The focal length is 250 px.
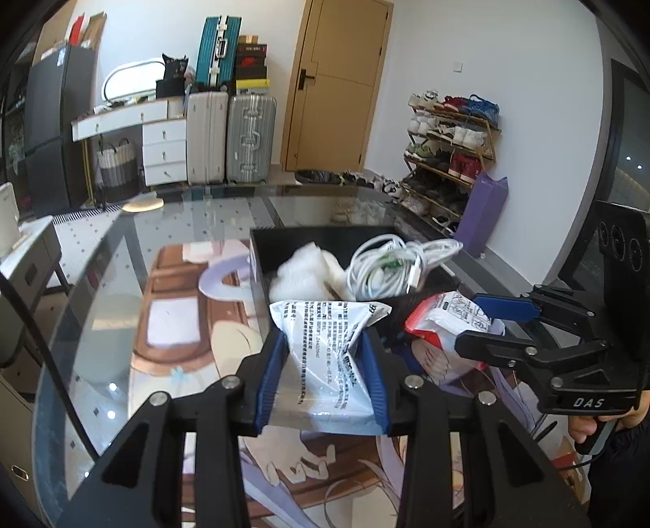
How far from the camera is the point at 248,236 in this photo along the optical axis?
1.236ft

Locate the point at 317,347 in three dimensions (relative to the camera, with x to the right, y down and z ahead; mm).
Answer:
(-3, 37, 115)

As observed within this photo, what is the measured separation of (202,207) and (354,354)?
1.500ft

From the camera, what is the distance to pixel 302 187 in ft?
2.065

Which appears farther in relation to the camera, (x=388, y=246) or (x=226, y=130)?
(x=226, y=130)

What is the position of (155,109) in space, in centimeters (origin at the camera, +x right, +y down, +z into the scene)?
(-115.8, -110.4, 115.7)

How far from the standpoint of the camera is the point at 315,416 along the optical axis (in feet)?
0.305

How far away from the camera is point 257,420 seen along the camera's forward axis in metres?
0.066

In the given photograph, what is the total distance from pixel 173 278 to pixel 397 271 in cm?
25.1

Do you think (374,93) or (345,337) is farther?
(374,93)

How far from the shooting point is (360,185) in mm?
1975

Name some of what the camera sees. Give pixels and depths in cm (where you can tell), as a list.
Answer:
- black box [284,252]: 26.0 cm
- silver-white printed packet [325,349]: 11.4 cm
- glass table [122,284]
- shoe rack [447,150]: 148.6 cm
- coiled white cable [390,264]

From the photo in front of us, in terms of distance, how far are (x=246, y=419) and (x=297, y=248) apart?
0.210 metres

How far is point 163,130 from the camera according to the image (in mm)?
1291

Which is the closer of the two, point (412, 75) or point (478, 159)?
point (478, 159)

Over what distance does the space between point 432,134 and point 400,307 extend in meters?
1.642

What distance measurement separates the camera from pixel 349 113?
2198mm

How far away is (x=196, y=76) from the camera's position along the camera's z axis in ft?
3.863
